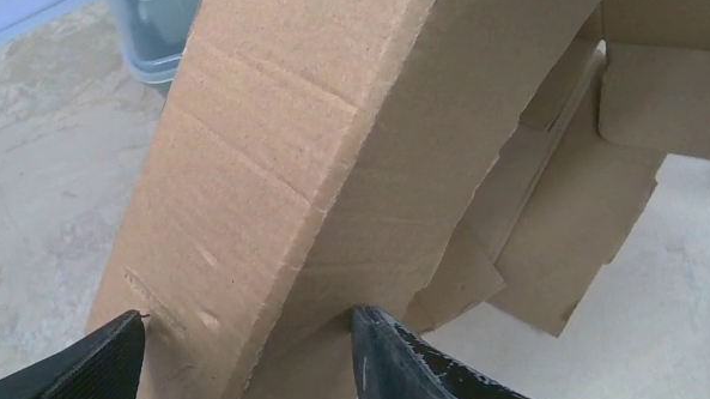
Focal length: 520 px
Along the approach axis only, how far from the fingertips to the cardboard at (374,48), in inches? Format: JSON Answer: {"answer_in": 0.6}
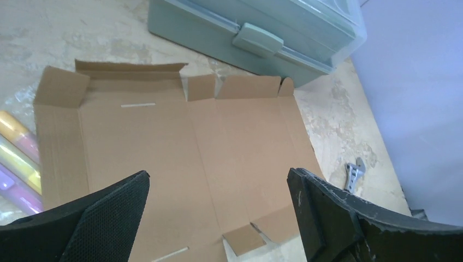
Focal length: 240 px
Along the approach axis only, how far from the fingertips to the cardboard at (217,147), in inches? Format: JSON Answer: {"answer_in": 8.1}
